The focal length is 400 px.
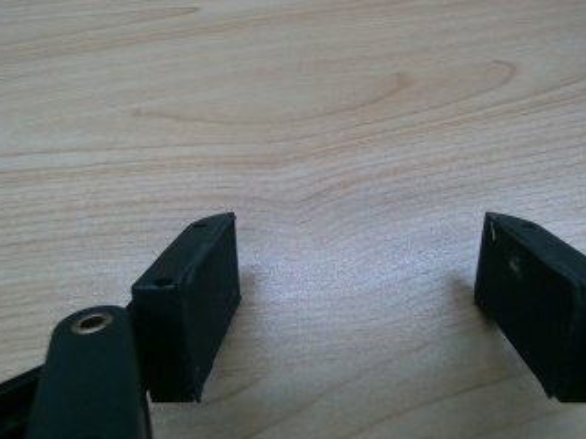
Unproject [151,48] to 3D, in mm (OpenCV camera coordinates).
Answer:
(-55, -67, 157)

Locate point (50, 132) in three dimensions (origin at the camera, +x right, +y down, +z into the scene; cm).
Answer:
(-8.1, -2.9, 13.8)

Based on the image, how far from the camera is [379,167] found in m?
0.124

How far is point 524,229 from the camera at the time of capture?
0.078 metres

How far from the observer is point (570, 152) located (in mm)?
124

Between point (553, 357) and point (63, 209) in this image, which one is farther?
point (63, 209)

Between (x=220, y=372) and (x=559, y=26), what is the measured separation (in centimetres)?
18.1

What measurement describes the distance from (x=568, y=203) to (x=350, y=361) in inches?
3.22

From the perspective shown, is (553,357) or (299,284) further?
(299,284)

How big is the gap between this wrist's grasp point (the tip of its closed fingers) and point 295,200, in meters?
0.022

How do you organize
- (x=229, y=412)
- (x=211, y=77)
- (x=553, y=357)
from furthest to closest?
(x=211, y=77)
(x=229, y=412)
(x=553, y=357)

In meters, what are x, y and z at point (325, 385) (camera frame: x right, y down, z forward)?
(0.008, 0.040, 0.094)

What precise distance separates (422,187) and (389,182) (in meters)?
0.010

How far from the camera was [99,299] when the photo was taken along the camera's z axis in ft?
0.355

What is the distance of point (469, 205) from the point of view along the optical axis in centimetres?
11.6

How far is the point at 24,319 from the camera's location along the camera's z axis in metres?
0.106

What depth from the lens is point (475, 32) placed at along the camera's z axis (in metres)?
0.155

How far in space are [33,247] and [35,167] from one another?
30 millimetres

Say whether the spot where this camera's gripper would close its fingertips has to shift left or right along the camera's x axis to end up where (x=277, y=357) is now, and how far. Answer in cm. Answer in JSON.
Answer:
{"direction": "left", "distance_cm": 2.1}

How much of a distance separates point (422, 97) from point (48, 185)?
12.6cm

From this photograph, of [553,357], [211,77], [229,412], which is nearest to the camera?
[553,357]

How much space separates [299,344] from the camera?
0.099 m

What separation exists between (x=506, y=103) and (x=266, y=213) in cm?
9.4

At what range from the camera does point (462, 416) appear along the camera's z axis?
0.089 m

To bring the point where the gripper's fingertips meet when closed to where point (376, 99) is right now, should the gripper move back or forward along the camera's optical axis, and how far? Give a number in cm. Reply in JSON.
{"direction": "forward", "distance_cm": 2.7}

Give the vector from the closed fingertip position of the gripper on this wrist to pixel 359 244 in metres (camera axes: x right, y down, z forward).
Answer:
(0.001, 0.001, 0.000)

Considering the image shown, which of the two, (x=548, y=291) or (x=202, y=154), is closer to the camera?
(x=548, y=291)
